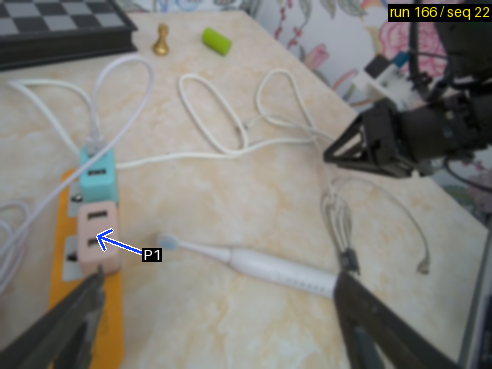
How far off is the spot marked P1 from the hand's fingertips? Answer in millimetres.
Straight-line range from the fingertips to the spot marked P1: 107 millimeters.
